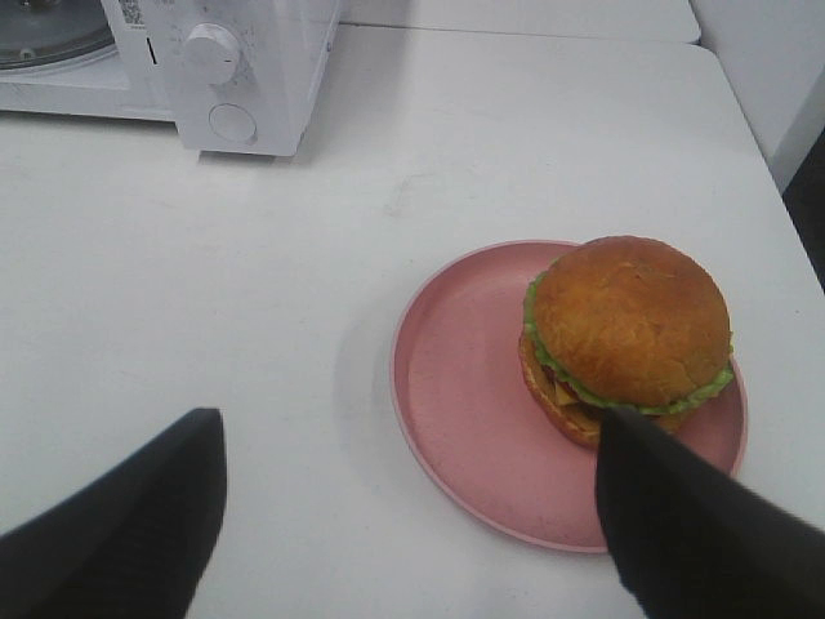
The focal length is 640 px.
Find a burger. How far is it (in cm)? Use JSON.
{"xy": [628, 323], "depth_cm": 32.6}
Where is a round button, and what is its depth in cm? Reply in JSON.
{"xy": [210, 45], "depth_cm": 43.5}
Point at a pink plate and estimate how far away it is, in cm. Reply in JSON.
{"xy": [477, 431], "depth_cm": 38.4}
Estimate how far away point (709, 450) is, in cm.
37.3
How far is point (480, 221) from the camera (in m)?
0.505
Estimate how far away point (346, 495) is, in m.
0.364
